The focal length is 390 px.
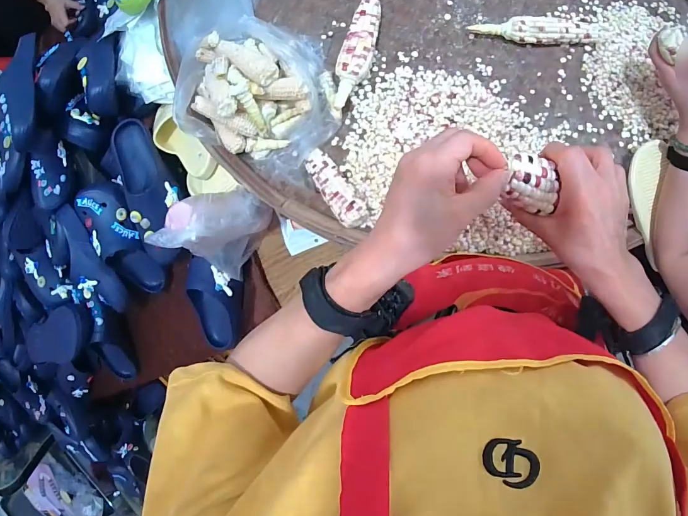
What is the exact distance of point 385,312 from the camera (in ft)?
1.024

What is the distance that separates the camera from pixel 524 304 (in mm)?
325

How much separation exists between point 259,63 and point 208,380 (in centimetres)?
45.4

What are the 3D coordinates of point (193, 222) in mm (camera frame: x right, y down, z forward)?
(-190, -46, 457)

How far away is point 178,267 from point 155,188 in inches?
8.15

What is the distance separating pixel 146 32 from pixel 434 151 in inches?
27.64

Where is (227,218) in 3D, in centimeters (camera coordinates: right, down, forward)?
(-15.4, -5.2, 49.2)

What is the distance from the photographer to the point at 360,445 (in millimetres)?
168

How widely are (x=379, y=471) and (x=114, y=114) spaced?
0.755 metres

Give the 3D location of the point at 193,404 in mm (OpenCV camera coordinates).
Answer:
(-116, 107, 260)

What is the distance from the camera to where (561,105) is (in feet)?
1.646

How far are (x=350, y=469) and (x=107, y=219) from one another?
0.711 m

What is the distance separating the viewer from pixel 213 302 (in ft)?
2.360

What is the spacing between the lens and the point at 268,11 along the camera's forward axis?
1.936 feet

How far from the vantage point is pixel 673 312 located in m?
0.233

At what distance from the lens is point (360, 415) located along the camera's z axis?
0.591 feet

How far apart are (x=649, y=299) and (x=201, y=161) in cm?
68.6

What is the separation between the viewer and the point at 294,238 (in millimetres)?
706
